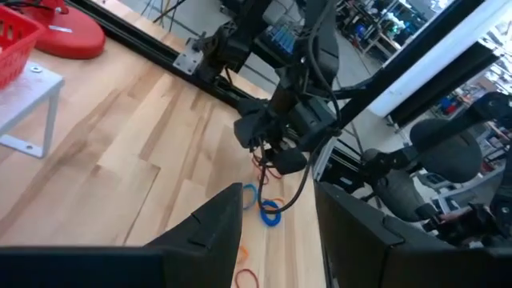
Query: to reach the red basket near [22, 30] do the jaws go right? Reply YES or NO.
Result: NO.
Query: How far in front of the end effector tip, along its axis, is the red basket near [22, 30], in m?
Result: 0.159
